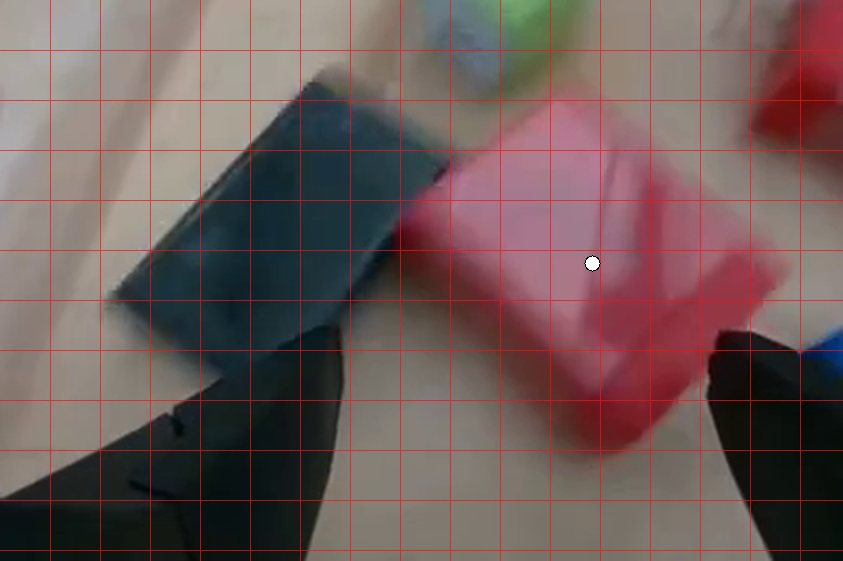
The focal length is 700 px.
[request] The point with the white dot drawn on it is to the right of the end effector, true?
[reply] Yes
